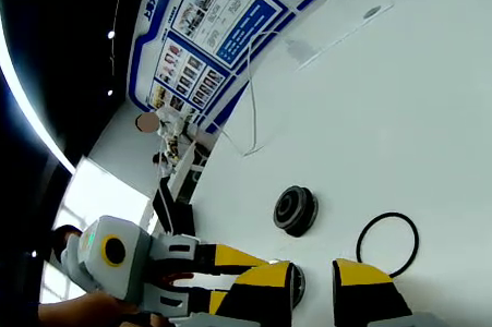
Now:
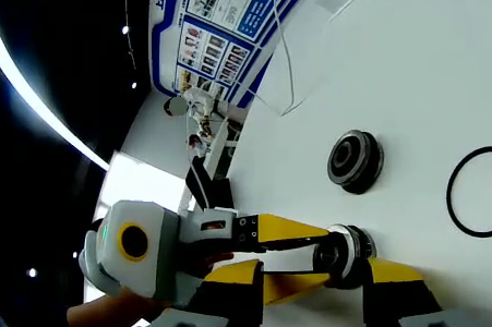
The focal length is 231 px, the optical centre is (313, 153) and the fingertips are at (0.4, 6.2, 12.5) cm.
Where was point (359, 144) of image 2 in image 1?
[298, 198]
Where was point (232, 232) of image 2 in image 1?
[195, 255]
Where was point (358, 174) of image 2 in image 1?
[295, 222]
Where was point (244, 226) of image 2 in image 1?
[205, 251]
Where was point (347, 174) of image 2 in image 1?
[287, 221]
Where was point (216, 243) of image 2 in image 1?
[180, 262]
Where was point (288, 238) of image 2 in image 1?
[238, 264]
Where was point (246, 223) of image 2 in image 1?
[206, 250]
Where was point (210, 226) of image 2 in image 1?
[176, 248]
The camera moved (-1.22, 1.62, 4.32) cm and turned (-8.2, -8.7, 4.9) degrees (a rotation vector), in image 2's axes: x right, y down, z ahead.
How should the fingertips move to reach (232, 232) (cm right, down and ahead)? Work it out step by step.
Match in image 1: (195, 255)
Lens distortion: too large to triangulate
Estimated depth ≈ 14.8 cm
Right of the camera ≈ -5.6 cm
Down from the camera ≈ 5.6 cm
Offset = (right, down, depth) − fingertips = (-5.6, 5.6, 14.8) − (0.4, 6.2, 12.5) = (-6.0, -0.6, 2.3) cm
Between the fingers? no
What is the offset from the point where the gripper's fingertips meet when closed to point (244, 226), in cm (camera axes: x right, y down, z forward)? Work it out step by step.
Match in image 1: (205, 251)
Lens distortion: too large to triangulate
Estimated depth ≈ 15.0 cm
Right of the camera ≈ -4.7 cm
Down from the camera ≈ 5.1 cm
Offset = (right, down, depth) − fingertips = (-4.7, 5.1, 15.0) − (0.4, 6.2, 12.5) = (-5.1, -1.1, 2.5) cm
Between the fingers? no
